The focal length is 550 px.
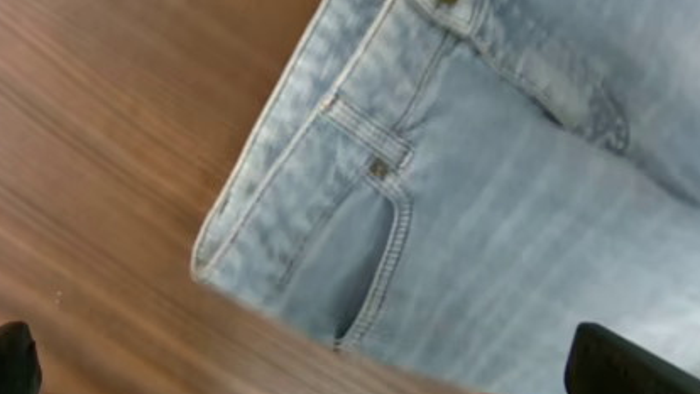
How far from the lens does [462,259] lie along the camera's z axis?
32.4 cm

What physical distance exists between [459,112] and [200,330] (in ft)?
0.589

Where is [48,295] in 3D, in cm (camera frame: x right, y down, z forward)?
(-14.7, 4.8, 25.9)

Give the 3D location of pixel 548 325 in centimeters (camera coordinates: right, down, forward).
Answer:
(12.1, 7.8, 35.3)

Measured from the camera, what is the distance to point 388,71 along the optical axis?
275 mm

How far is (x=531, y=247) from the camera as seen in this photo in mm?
338

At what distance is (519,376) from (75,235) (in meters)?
0.275

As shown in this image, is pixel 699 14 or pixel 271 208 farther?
pixel 699 14

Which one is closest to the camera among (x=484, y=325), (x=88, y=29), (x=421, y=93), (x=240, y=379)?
(x=88, y=29)

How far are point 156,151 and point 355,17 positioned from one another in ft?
0.378

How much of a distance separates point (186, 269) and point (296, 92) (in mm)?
106

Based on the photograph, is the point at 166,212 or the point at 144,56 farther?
the point at 166,212

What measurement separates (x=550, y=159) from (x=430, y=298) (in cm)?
10.5

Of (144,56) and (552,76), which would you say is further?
(552,76)

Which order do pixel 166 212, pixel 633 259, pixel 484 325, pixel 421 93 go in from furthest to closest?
1. pixel 633 259
2. pixel 484 325
3. pixel 421 93
4. pixel 166 212

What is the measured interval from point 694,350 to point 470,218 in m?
0.199

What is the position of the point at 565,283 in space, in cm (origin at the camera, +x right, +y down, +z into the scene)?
(13.1, 5.2, 35.0)

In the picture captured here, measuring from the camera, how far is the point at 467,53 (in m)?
0.286

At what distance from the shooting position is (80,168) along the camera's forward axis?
0.244 metres

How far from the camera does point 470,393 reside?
364 millimetres

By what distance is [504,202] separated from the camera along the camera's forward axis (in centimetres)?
32.4

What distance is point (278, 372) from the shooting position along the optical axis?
314 mm

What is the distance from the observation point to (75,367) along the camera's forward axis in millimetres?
276
